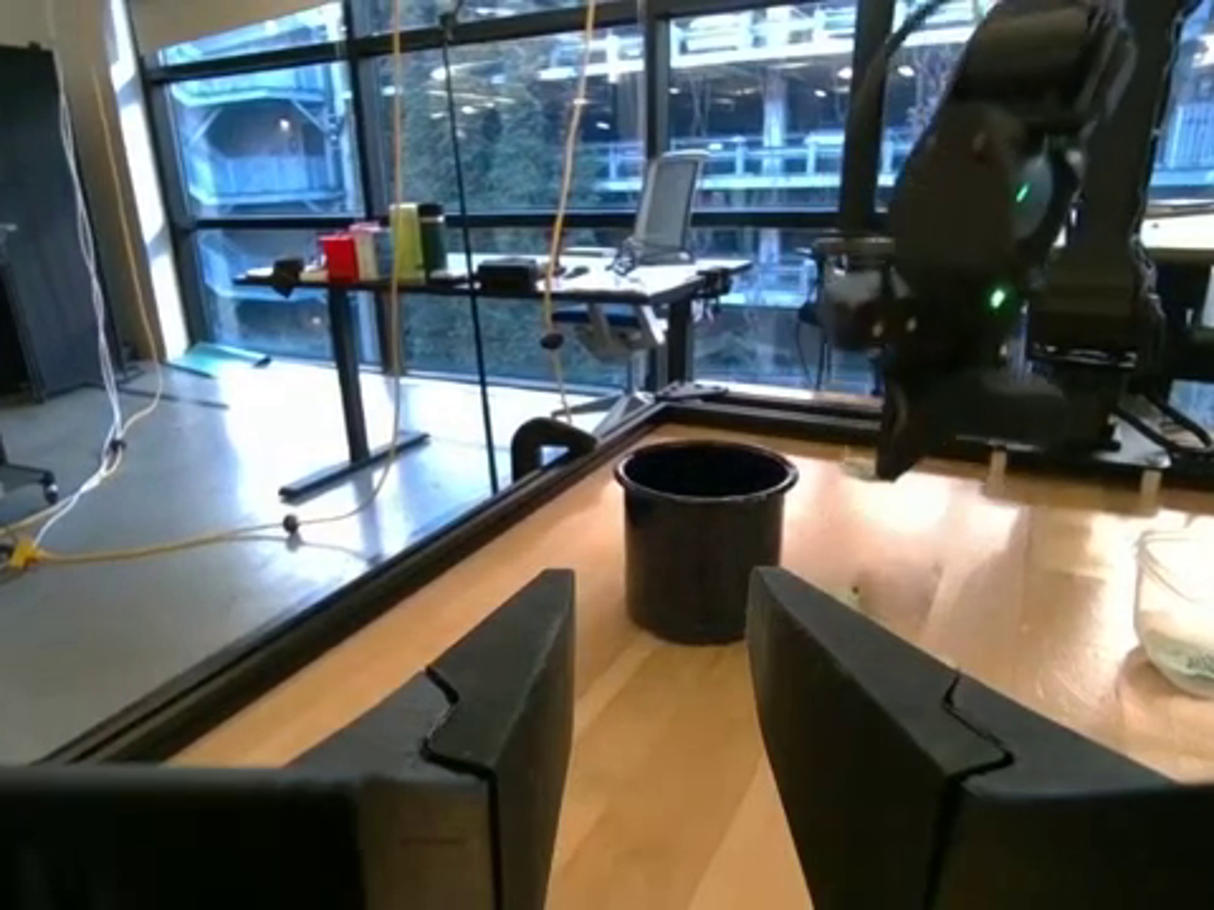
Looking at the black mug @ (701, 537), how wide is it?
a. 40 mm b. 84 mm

b

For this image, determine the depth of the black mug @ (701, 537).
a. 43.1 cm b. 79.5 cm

a

